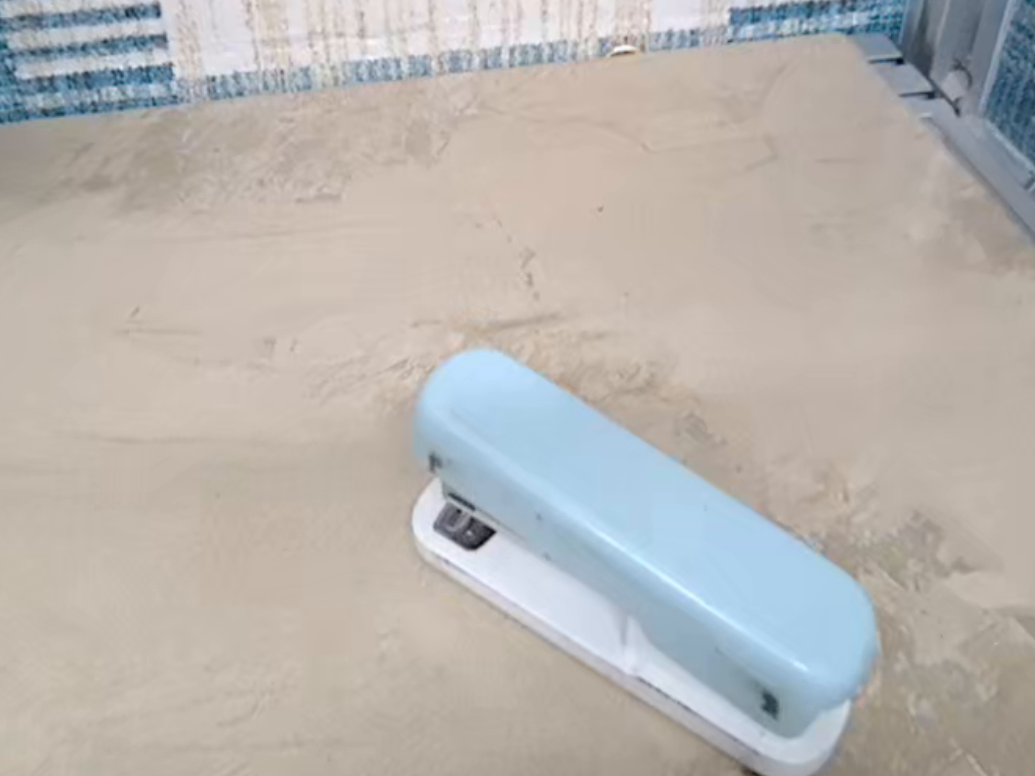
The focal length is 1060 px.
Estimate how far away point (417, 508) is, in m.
0.265
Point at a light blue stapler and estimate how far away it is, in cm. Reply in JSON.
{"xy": [562, 516], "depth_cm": 21.9}
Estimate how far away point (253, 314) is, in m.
0.340
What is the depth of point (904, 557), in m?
0.259
